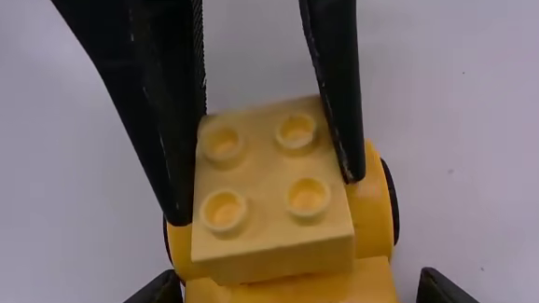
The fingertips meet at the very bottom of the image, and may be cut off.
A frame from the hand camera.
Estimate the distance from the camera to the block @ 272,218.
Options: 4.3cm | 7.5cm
7.5cm
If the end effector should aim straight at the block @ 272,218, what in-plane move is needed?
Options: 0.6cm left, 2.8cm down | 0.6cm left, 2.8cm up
0.6cm left, 2.8cm up
